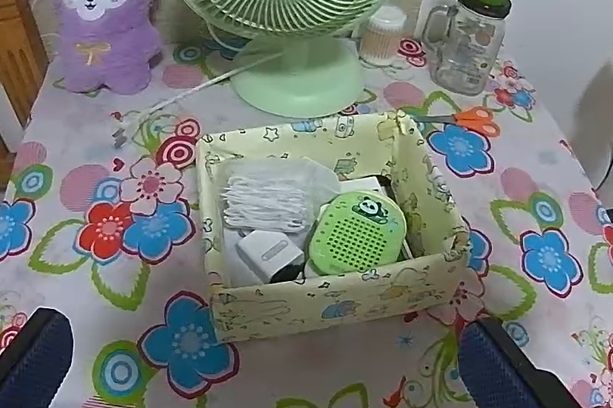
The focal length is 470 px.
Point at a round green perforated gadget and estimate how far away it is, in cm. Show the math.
Pixel: (360, 235)
Edge pixels: (312, 232), (406, 232)
Size in pixels = 406 - 312 = 94 px
Real size ≈ 8.2 cm
Distance = focal length * real size / size in pixels = 470 * 8.2 / 94 = 41.0 cm
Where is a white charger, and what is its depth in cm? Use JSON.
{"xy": [269, 258], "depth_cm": 38.9}
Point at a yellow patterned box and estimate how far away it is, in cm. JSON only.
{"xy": [334, 307], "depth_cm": 33.5}
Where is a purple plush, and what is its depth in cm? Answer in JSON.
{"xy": [107, 8], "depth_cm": 49.7}
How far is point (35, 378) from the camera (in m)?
0.090
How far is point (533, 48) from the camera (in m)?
0.706
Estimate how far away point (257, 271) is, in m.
0.394
